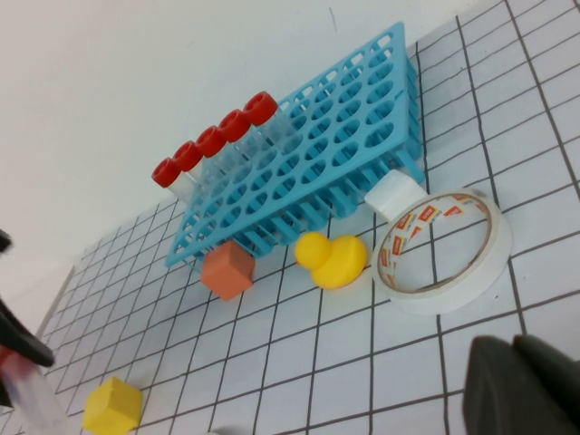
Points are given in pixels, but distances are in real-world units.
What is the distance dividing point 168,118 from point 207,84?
74mm

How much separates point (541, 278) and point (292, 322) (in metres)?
0.170

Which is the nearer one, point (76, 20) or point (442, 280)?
point (442, 280)

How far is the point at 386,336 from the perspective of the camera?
328mm

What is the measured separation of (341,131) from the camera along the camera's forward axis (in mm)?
430

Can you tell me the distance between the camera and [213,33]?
58.7 cm

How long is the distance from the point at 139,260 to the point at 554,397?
607 mm

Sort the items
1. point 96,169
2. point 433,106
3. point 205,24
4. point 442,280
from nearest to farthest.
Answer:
point 442,280 → point 433,106 → point 205,24 → point 96,169

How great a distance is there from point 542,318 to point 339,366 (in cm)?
12.0

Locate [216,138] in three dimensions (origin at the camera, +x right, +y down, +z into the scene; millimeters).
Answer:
(-59, -76, 480)

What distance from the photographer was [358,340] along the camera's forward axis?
0.340 m

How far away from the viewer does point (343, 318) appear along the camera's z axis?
0.361 meters

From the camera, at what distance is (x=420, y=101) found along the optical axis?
18.33 inches

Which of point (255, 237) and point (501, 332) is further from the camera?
point (255, 237)

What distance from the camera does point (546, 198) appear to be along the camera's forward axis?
31.9 cm

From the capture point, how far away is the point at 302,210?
42.7 centimetres

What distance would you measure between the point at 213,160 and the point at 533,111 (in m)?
0.264

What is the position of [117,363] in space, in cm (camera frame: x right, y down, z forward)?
(-15.8, 13.3, 52.4)

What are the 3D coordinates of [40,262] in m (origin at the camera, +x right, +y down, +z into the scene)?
(-0.401, 0.062, 0.911)

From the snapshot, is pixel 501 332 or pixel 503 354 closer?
pixel 503 354

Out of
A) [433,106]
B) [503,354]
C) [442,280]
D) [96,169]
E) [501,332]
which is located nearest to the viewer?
[503,354]

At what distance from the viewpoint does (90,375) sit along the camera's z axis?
546 mm

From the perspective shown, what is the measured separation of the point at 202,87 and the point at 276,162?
21.7 centimetres
